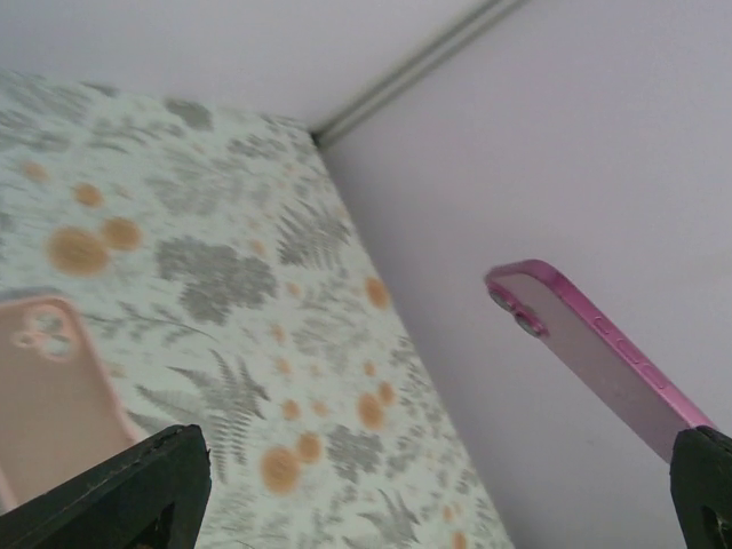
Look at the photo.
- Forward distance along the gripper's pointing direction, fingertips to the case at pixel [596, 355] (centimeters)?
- 9.7 centimeters.
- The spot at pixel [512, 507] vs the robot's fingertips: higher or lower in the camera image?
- Lower.
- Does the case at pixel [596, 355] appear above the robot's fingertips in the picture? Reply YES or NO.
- YES.
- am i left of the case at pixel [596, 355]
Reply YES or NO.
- YES.
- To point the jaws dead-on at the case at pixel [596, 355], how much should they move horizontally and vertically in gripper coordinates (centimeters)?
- 6.4 centimeters to the right; 4.3 centimeters down.
